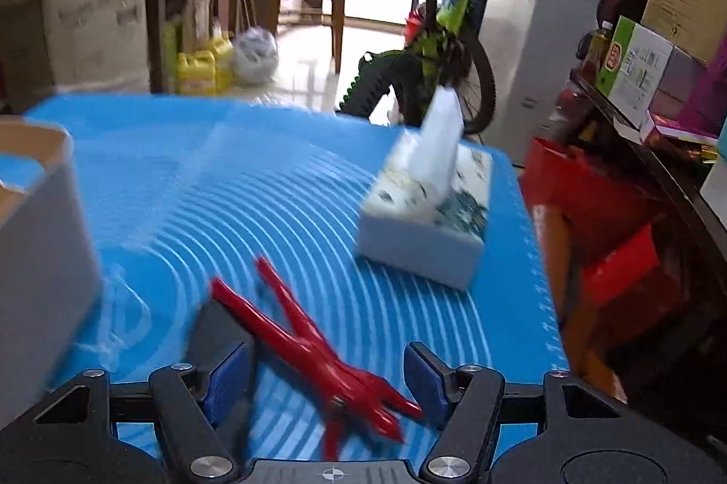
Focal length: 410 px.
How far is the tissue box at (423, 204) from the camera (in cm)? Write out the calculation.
Actual size ≈ 8.6 cm
Opposite edges: (371, 187), (485, 225)
Apparent size = √((485 - 371)² + (225 - 187)²) = 120 px
Distance from the camera = focal length × actual size / apparent size = 410 × 8.6 / 120 = 29.4 cm
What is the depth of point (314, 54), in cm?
202.3
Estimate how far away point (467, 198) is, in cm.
28.8
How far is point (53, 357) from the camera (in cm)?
19.4
